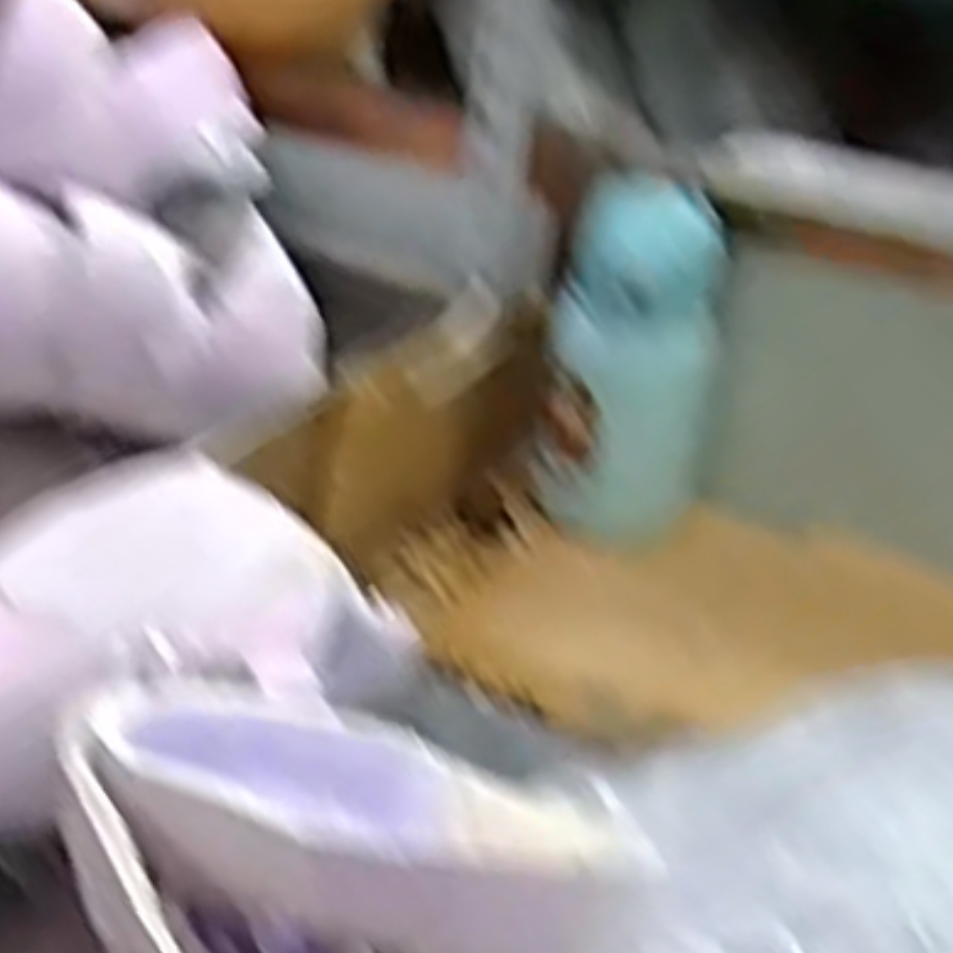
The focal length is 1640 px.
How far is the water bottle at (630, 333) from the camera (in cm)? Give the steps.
Edges: (654, 175), (613, 542)
Actual span: about 18.9 cm
Span in the image = sqrt((654 - 613)^2 + (542 - 175)^2) = 369 px
Depth = focal length * actual span / span in the image = 1640 * 18.9 / 369 = 84.0 cm
